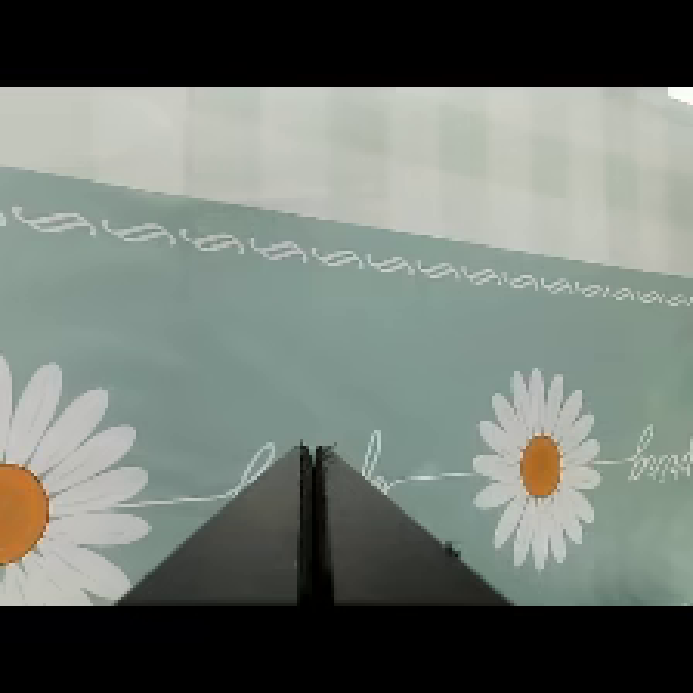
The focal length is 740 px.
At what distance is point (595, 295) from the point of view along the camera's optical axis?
0.504 meters

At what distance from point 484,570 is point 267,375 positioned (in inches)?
7.11

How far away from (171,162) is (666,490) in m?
0.425

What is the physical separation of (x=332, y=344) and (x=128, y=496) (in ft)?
0.410

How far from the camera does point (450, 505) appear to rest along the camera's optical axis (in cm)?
41.3

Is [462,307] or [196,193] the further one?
[462,307]

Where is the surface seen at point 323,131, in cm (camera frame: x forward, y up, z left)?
(37.6, 11.5, 0.0)

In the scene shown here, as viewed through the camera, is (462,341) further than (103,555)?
Yes

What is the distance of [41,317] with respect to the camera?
290 mm

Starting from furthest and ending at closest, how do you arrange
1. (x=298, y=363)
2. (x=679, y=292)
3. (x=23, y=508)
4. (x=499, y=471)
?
(x=679, y=292) → (x=499, y=471) → (x=298, y=363) → (x=23, y=508)

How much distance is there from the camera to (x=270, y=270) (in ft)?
1.160

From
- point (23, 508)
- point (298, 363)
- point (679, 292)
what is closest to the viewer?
point (23, 508)

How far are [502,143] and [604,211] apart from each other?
4.25 inches

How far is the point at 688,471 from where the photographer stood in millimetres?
560

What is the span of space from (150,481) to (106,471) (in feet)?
0.063

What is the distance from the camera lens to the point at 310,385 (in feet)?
1.190

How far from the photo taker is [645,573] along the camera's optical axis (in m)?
0.519

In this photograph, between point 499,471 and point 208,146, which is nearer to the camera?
point 208,146

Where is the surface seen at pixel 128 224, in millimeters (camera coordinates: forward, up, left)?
(313, 57, 82)

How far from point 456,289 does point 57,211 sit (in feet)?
0.737

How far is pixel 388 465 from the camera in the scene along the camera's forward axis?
15.29 inches

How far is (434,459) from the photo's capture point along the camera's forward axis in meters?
0.408

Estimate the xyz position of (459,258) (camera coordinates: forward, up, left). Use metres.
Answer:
(0.429, 0.058, -0.079)
